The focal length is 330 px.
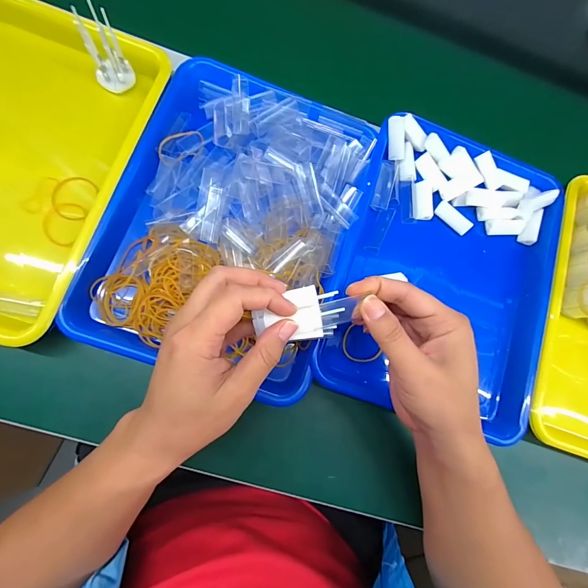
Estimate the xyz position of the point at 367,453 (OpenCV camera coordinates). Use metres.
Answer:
(0.078, 0.168, 0.354)

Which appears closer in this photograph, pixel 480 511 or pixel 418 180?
pixel 480 511

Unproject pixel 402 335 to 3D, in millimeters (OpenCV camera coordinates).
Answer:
(83, 32, 254)

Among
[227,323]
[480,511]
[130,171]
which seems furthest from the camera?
[130,171]

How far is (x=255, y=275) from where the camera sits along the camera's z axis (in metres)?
0.267

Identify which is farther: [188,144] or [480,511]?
[188,144]

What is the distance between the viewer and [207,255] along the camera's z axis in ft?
1.134

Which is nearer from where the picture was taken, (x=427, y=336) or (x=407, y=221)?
(x=427, y=336)

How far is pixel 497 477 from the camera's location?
0.272 metres

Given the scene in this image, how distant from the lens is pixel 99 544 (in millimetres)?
267

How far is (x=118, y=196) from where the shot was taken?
33.4cm

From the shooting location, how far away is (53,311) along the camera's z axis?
302 millimetres

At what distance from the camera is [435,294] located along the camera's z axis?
39.3cm

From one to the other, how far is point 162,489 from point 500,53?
1193 mm

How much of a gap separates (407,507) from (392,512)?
0.62 inches

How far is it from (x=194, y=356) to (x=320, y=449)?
0.681 feet

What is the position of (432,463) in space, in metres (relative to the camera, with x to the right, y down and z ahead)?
(0.116, 0.142, 0.279)

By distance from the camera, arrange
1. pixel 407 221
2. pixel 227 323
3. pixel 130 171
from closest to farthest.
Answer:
pixel 227 323 < pixel 130 171 < pixel 407 221

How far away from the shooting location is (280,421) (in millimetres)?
360

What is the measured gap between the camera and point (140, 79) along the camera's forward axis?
1.236 ft

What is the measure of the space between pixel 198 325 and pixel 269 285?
0.226ft

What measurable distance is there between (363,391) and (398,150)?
282 millimetres

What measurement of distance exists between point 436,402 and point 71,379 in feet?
1.122
